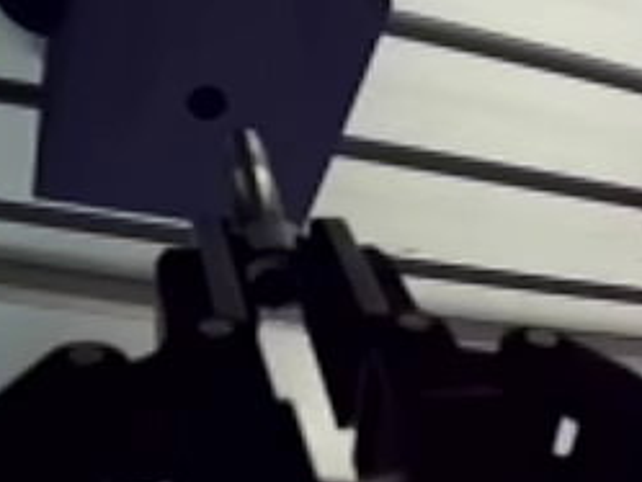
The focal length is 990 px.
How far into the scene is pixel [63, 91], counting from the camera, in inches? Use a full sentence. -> Pixel [63, 91] is at a depth of 9.1 in.
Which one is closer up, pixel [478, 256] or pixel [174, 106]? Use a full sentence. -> Checking pixel [478, 256] against pixel [174, 106], the one with less depth is pixel [174, 106].
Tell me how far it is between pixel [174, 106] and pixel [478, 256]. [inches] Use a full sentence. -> distance from pixel [174, 106] to pixel [478, 256] is roughly 7.4 in
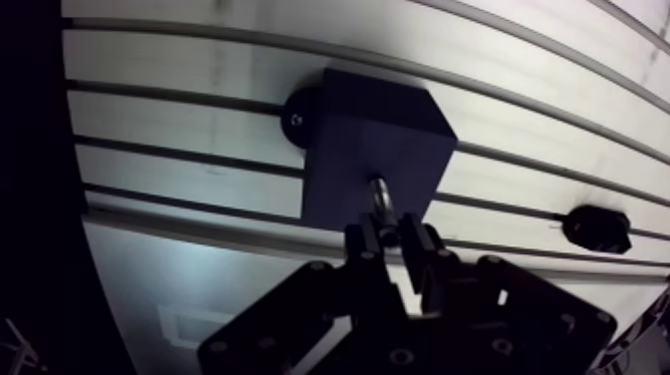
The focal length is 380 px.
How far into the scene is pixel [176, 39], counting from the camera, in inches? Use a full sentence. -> Pixel [176, 39] is at a depth of 9.0 in.
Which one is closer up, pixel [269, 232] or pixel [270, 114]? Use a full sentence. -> Checking pixel [269, 232] against pixel [270, 114], the one with less depth is pixel [270, 114].
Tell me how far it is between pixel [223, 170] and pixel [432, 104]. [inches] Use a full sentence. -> distance from pixel [223, 170] to pixel [432, 104] is roughly 6.4 in
